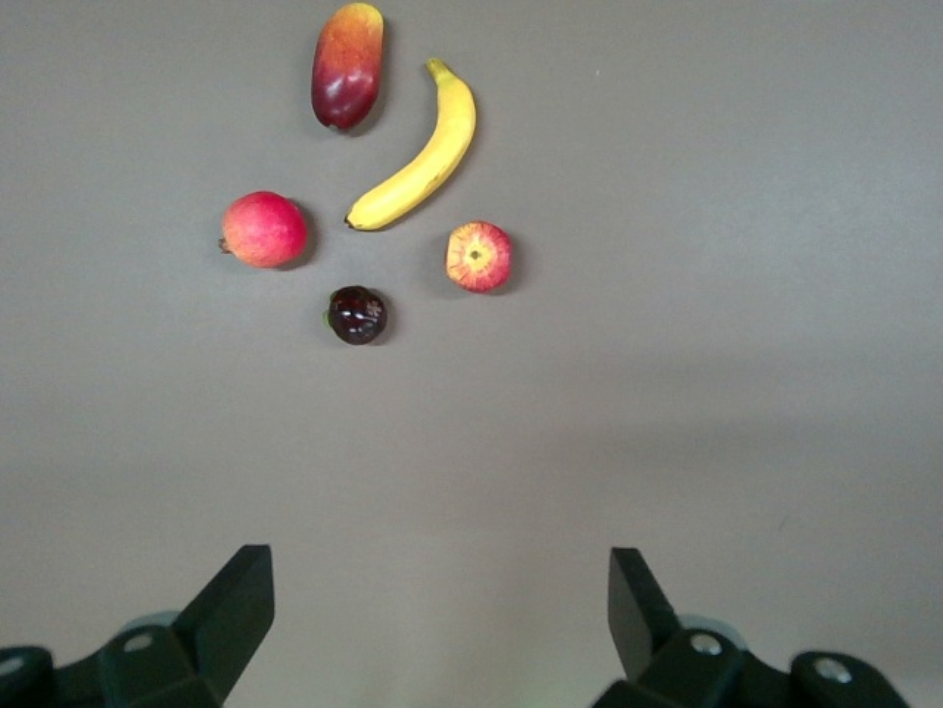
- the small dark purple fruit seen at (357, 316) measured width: 60 millimetres.
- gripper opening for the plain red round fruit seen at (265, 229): 79 millimetres.
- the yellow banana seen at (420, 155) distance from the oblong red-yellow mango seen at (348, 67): 104 millimetres.
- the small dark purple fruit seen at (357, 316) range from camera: 570 millimetres.
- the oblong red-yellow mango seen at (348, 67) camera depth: 540 millimetres.
